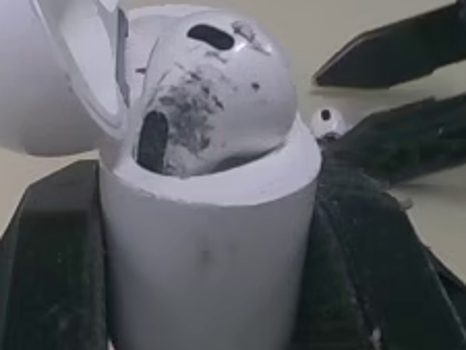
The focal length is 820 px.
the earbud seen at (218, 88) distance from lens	7.1 centimetres
